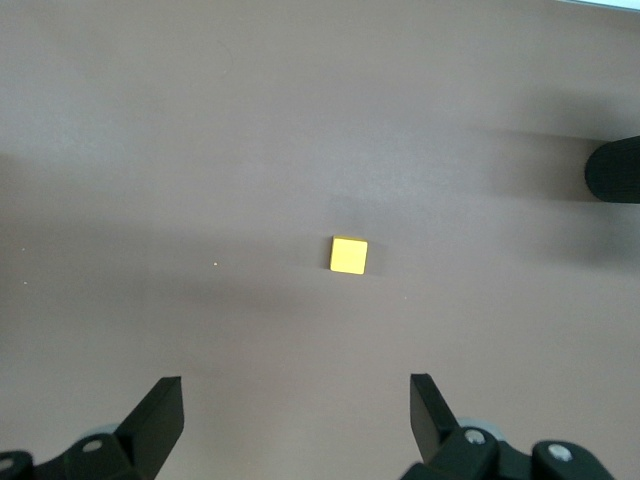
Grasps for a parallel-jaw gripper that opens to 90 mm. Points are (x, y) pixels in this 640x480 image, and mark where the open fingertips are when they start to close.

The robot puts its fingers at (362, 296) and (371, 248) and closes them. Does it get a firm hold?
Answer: No

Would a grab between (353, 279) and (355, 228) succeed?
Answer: Yes

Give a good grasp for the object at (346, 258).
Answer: [[324, 250], [369, 256]]

